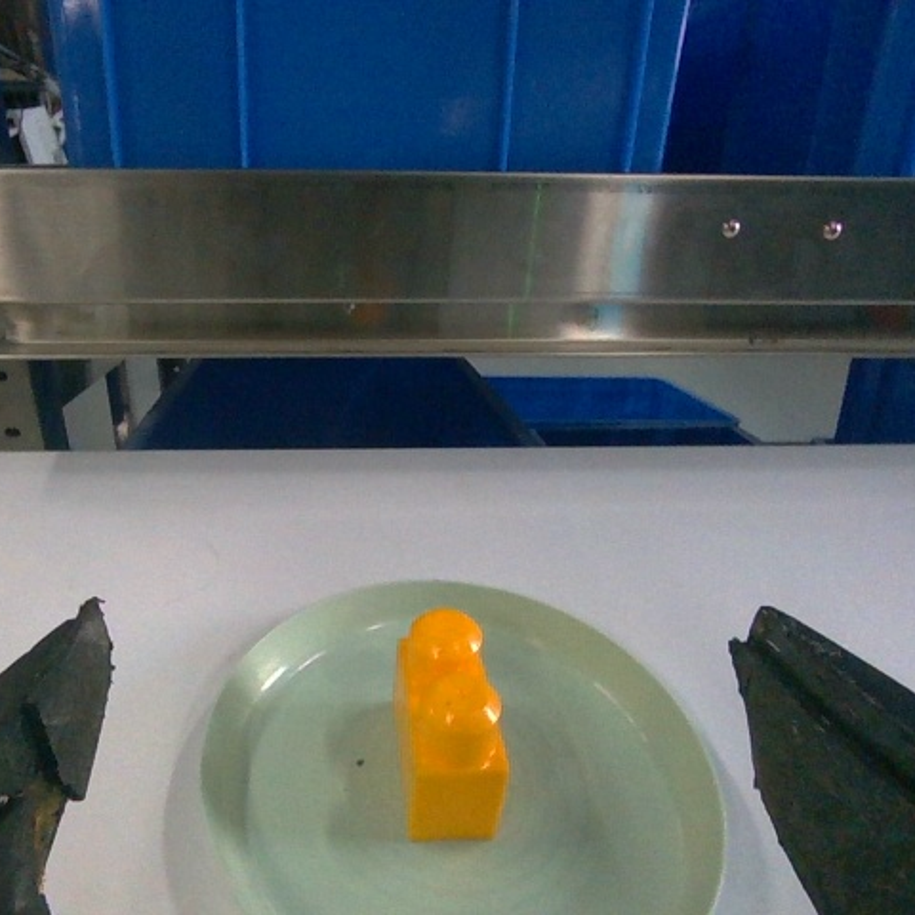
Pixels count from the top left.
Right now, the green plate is 21.1 centimetres from the gripper tips.
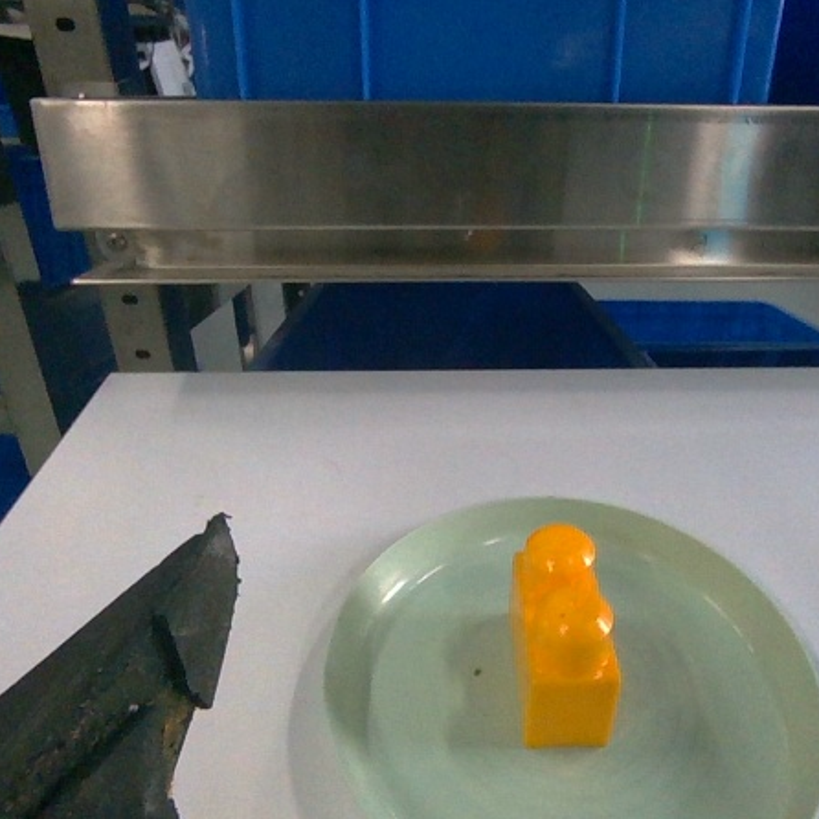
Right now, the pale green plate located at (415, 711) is 20.0 centimetres from the gripper tips.
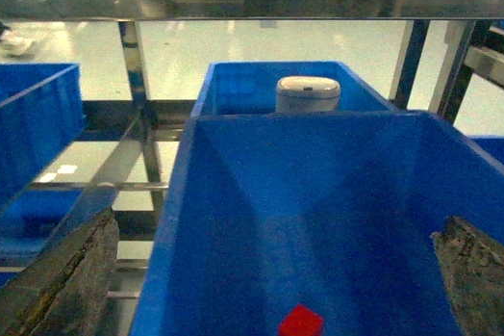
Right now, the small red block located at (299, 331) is 33.1 centimetres from the gripper tips.
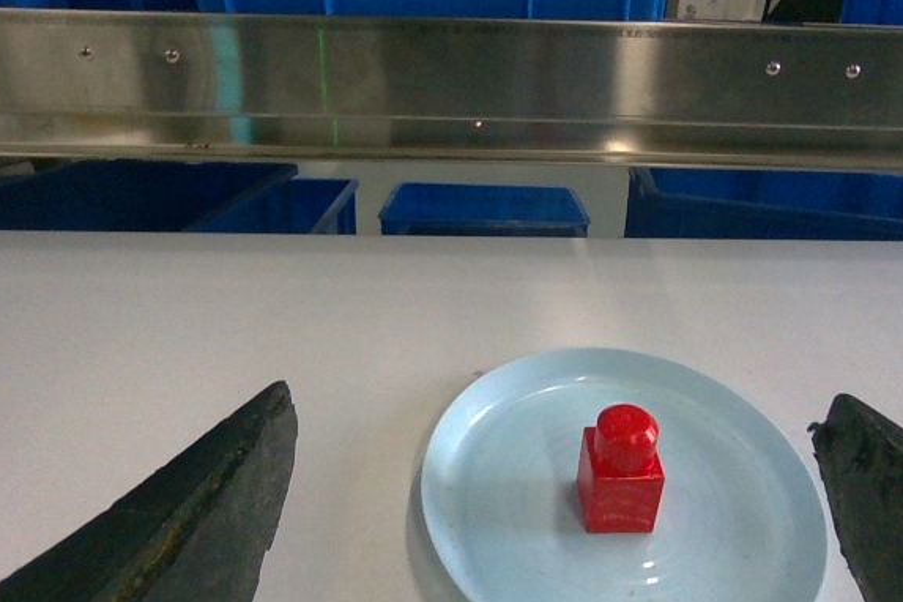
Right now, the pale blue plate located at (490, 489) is 23.0 centimetres from the gripper tips.
